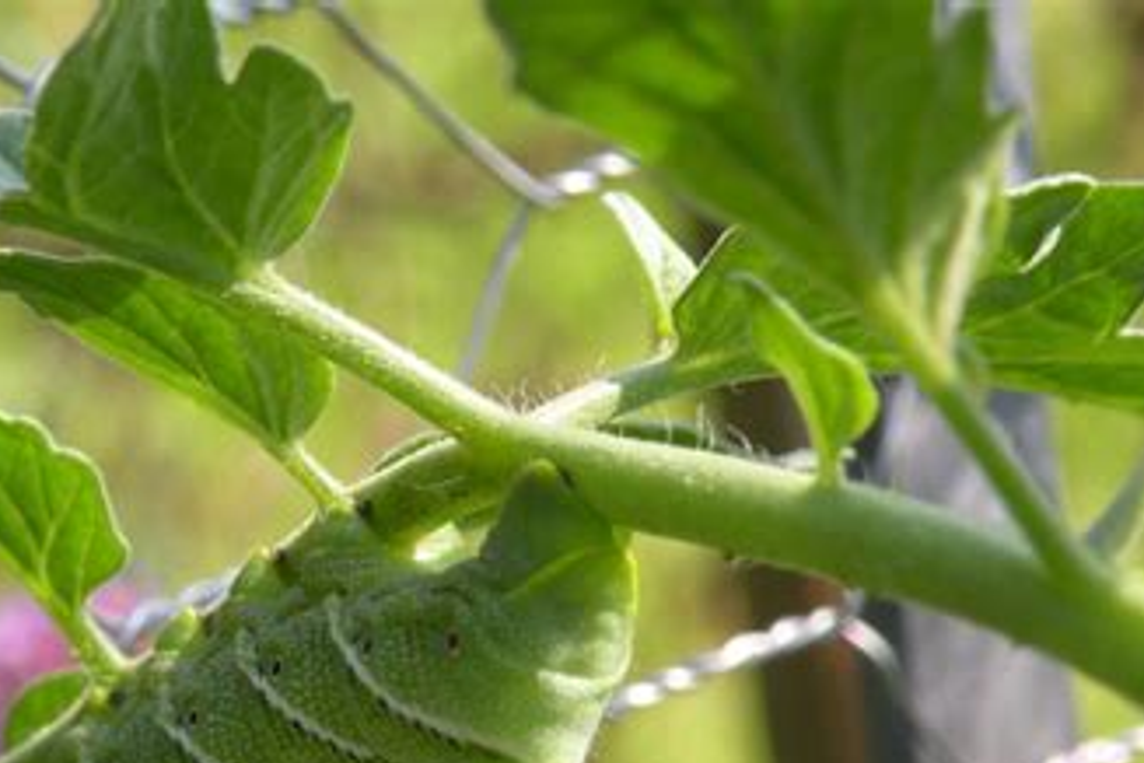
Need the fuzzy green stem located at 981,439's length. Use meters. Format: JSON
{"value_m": 0.02}

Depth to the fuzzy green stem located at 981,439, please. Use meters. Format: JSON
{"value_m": 0.27}

